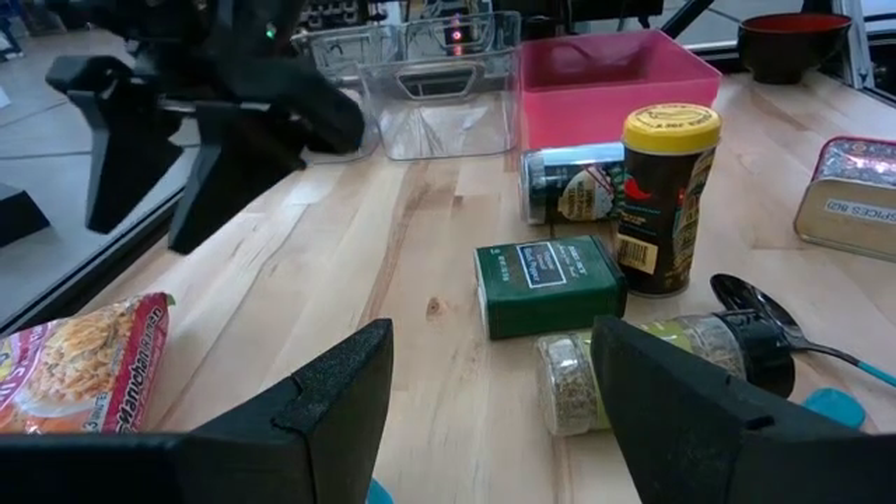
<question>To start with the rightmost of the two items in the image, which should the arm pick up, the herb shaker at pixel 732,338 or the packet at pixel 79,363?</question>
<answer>the herb shaker</answer>
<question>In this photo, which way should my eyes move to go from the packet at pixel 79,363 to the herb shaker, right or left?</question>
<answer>right</answer>
